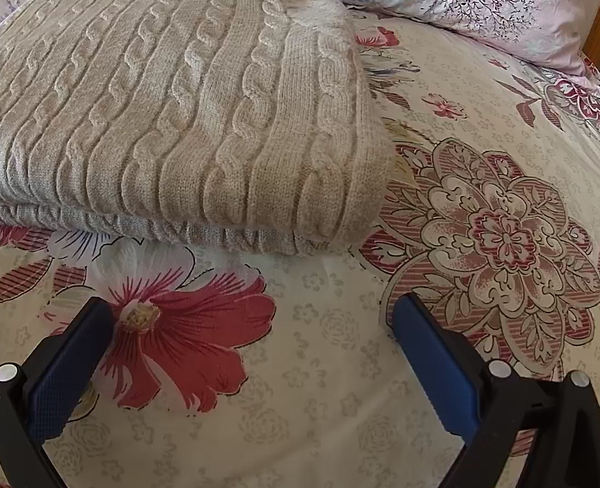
What distance separates the spot at x=123, y=237 from the camera, in cm? Roughly is fine. Don't use digits.
twelve centimetres

Range to the spot at x=484, y=11, in cm? Roughly is fine. Don't use digits.
twenty-one centimetres

How much further away from here is the spot at x=375, y=272 than the spot at x=224, y=413, in cm? Roughly is fine. Don't use digits.
three centimetres

For this image, determine the depth of the spot at x=454, y=170. [cm] Roughly is fine. Don't use digits.
sixteen centimetres

please estimate depth for the spot at x=402, y=447
[cm] Roughly is fine. Don't use digits.
nine centimetres

In this image, is the spot at x=208, y=198 over 4 centimetres away from the camera? Reply YES or NO.
YES

